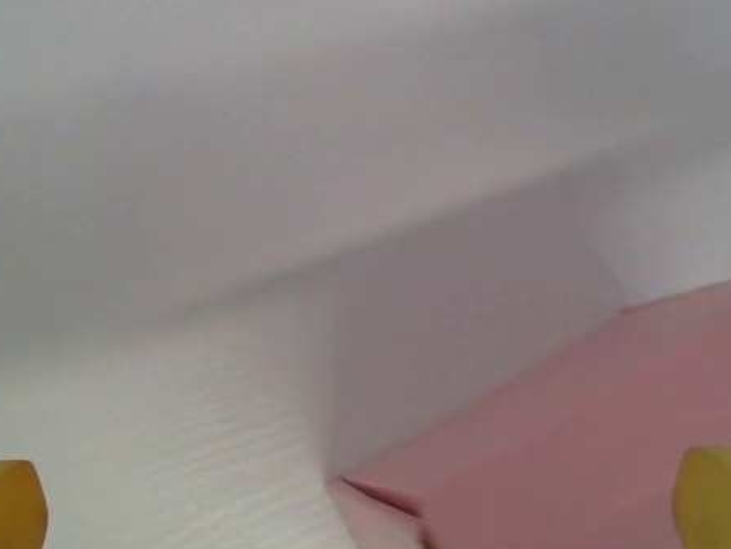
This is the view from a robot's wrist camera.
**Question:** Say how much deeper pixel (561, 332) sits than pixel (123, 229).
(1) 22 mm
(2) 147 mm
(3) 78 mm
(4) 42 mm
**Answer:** 4

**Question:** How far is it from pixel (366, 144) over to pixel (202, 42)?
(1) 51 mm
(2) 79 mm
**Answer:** 2

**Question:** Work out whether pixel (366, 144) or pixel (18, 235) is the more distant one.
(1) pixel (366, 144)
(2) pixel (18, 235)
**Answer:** 1

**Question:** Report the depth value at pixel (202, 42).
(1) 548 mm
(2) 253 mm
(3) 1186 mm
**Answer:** 2

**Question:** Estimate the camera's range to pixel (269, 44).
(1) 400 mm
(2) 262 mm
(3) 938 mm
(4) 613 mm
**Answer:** 2

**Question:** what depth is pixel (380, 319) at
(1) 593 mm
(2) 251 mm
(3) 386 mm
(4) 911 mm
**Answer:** 2

